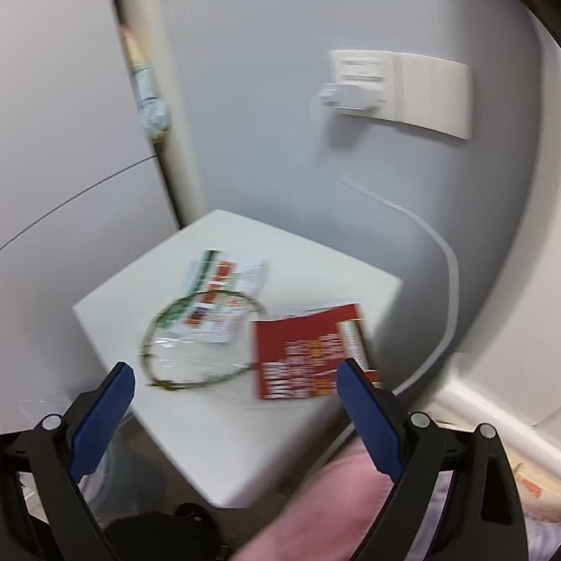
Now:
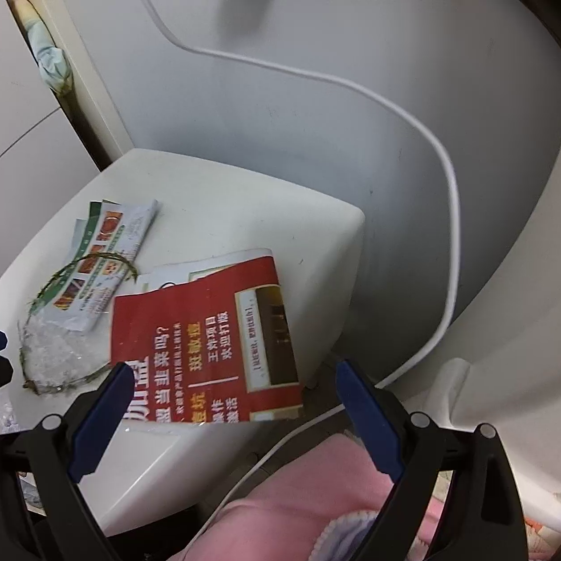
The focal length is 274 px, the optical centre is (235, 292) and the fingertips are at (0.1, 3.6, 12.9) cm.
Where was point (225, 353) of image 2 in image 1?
[337, 355]
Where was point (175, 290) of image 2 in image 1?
[298, 320]
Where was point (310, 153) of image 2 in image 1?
[369, 239]
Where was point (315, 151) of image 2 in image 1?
[373, 238]
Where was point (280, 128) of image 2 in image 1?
[349, 220]
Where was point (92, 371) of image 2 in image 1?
[232, 372]
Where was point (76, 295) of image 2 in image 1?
[205, 319]
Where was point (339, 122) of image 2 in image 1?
[390, 223]
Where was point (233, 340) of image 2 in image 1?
[342, 348]
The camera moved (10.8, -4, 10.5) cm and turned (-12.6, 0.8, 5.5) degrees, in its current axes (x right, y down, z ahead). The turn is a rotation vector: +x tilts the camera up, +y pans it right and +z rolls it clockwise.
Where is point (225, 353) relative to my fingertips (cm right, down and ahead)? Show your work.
Same point in image 1: (337, 355)
Lens distortion: too large to triangulate
Estimated depth ≈ 15.7 cm
Right of the camera = (x - centre x) * depth / focal length = (225 - 235) * 15.7 / 274 = -0.6 cm
Down from the camera = (y - centre y) * depth / focal length = (353 - 292) * 15.7 / 274 = 3.5 cm
Offset = (right, down, depth) - fingertips = (-0.6, 3.5, 15.7) - (0.1, 3.6, 12.9) = (-0.7, -0.1, 2.8) cm
Is that point where the fingertips would close? no
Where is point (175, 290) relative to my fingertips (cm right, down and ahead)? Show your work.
Same point in image 1: (298, 320)
Lens distortion: small
With the camera's turn undone = (298, 320) rotated by (12.6, -0.8, -5.5) degrees = (294, 254)
Disparity in x = 294 - 175 = 119 px
Pixels from centre = 294 - 235 = 59 px
Depth = (focal length * move right - pixels from centre * move ahead) / disparity = (274 * 10.8 - 59 * 10.5) / 119 = (2959.2 - 619.5) / 119 = 2339.7 / 119 = 19.7 cm
Right of the camera = (x - centre x) * depth / focal length = (175 - 235) * 19.7 / 274 = -4.3 cm
Down from the camera = (y - centre y) * depth / focal length = (290 - 292) * 19.7 / 274 = -0.1 cm
Offset = (right, down, depth) - fingertips = (-4.3, -0.1, 19.7) - (0.1, 3.6, 12.9) = (-4.4, -3.7, 6.8) cm
Is that point where the fingertips would close? no
